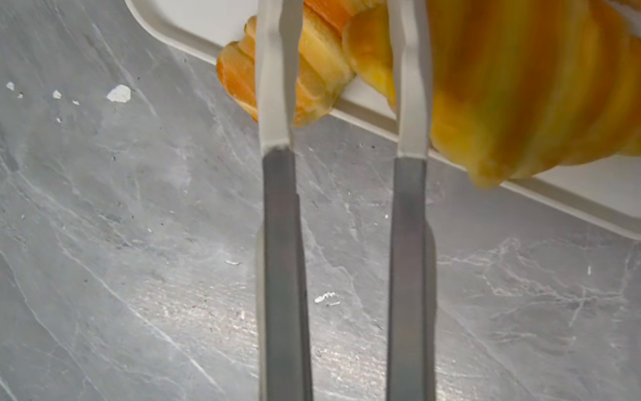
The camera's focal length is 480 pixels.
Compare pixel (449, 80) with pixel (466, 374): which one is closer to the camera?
Pixel (449, 80).
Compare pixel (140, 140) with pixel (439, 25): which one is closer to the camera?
Pixel (439, 25).
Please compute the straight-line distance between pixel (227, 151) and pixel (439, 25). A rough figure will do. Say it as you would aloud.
Thirteen centimetres.
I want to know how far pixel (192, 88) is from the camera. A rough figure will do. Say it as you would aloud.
Twenty-six centimetres.
